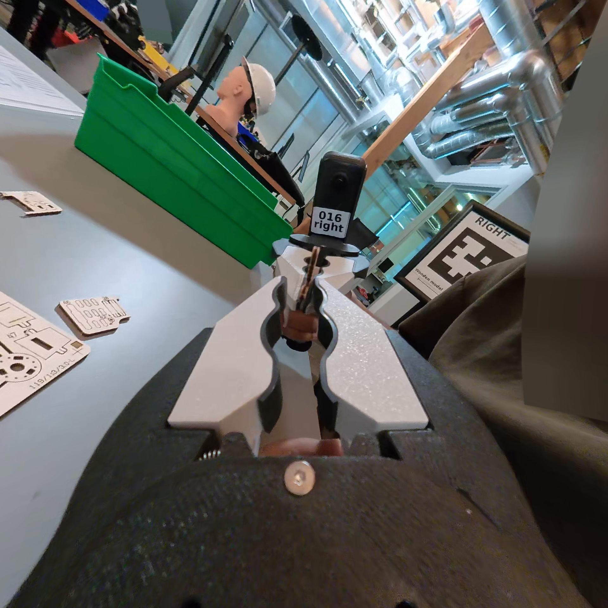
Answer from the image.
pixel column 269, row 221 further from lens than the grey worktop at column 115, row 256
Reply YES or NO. YES
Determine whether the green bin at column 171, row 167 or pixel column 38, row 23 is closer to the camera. the green bin at column 171, row 167
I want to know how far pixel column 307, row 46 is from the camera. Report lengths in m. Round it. roughly 2.49 m
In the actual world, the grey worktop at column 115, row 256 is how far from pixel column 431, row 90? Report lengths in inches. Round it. roughly 123 in
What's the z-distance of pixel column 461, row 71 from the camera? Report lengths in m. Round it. roughly 2.28 m
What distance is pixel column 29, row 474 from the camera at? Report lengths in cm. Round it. roughly 10 cm
